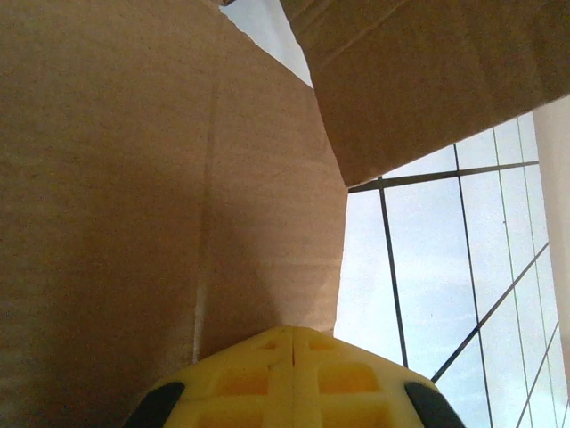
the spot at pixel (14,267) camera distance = 6.1 cm.
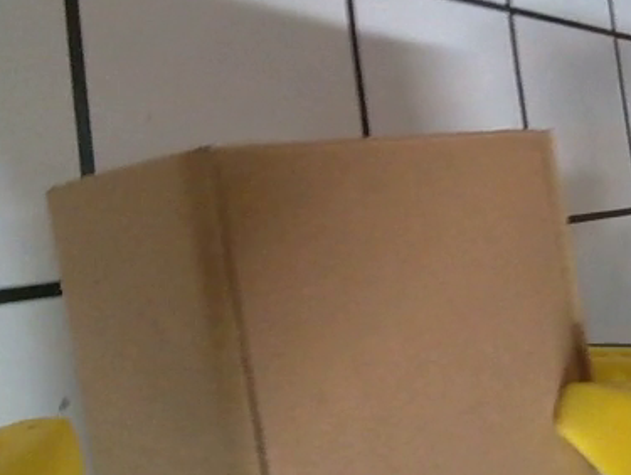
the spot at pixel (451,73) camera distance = 26.9 cm.
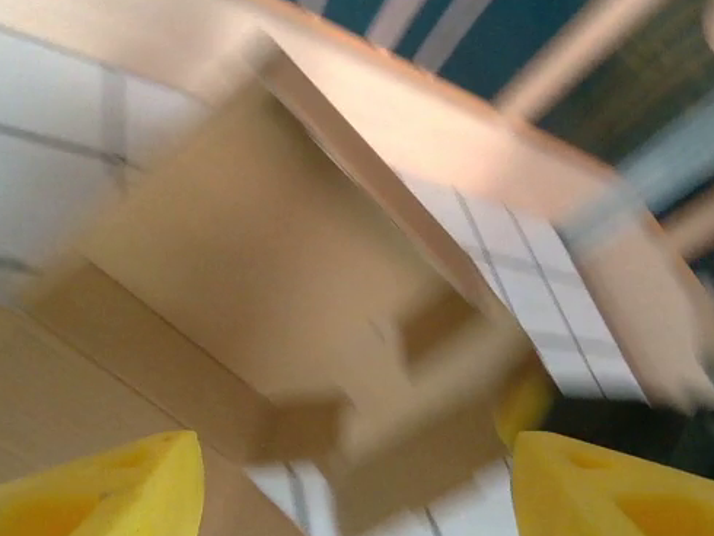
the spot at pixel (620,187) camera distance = 75.1 cm.
